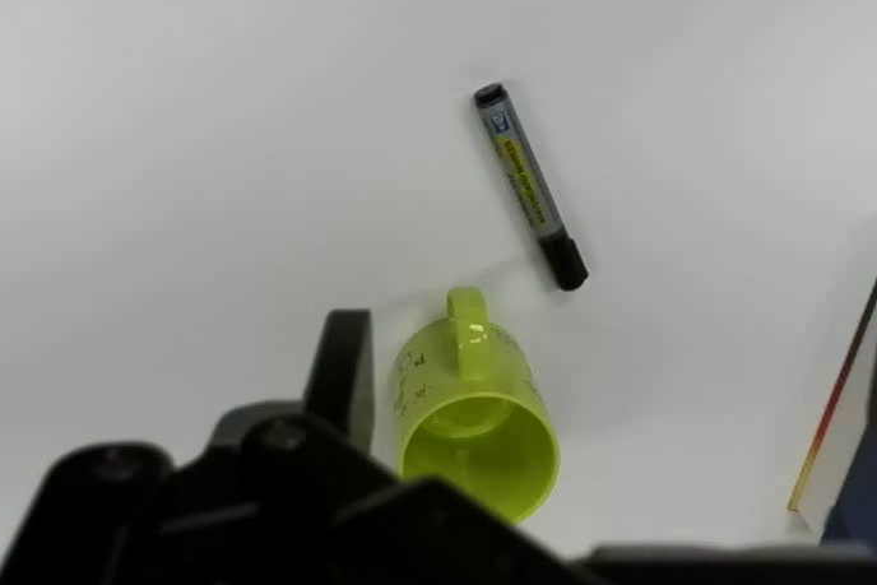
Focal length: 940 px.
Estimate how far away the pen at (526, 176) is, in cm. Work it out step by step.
Actual span: about 12.9 cm
Edge pixels: (486, 87), (576, 288)
Apparent span = sqrt((576 - 486)^2 + (288 - 87)^2) = 220 px
Distance = focal length * actual span / apparent span = 940 * 12.9 / 220 = 55.1 cm
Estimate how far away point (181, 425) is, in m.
0.566
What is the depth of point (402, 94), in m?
0.509
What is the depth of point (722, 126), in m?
0.533
